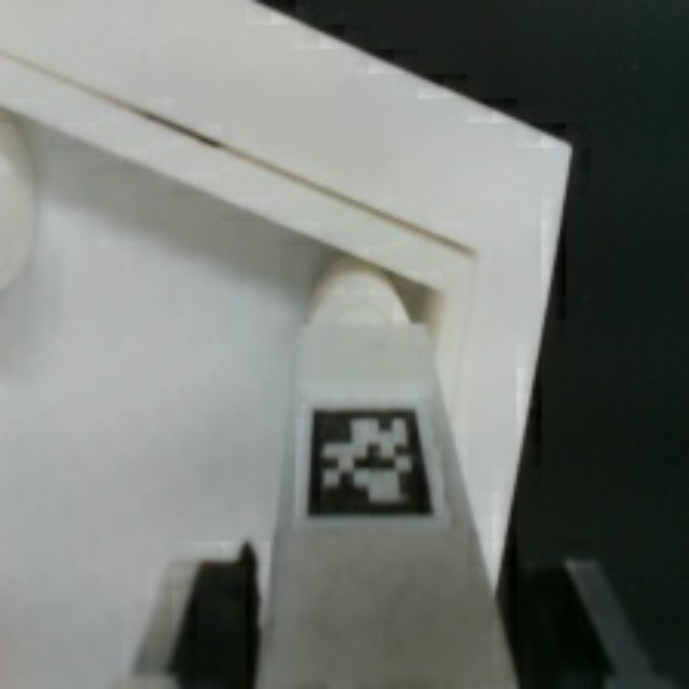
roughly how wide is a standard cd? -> about 12 cm across
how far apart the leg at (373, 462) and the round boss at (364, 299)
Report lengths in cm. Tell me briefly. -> Best guess: 5.5 centimeters.
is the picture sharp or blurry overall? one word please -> blurry
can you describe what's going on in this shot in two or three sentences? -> a pale part with a black-and-white square marker sits between two dark gripper fingers, with its rounded end near the corner of a white frame. a flat white surface fills the left side, with part of another rounded white piece at the left edge. the background on the right is very dark.
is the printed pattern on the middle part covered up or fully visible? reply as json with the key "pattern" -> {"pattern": "fully visible"}
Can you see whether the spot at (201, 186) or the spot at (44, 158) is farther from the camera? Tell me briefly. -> The more distant is the spot at (44, 158).
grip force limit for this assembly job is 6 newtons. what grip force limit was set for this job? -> the grip force limit is 6 newtons.
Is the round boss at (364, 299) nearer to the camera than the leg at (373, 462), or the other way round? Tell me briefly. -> The leg, I think.
